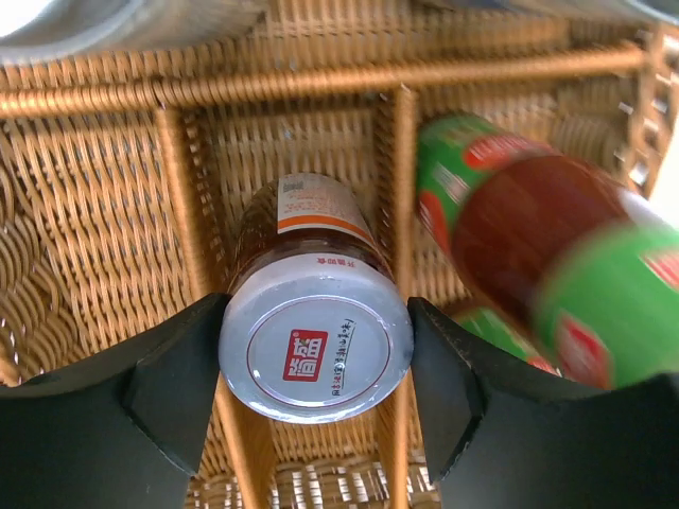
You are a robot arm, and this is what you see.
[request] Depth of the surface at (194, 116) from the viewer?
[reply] approximately 17.1 centimetres
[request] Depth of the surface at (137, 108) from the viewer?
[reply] approximately 13.6 centimetres
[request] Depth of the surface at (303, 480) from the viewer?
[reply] approximately 28.6 centimetres
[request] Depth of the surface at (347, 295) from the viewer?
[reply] approximately 10.8 centimetres
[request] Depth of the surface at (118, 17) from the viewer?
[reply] approximately 7.4 centimetres
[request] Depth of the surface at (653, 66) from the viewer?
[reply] approximately 14.7 centimetres
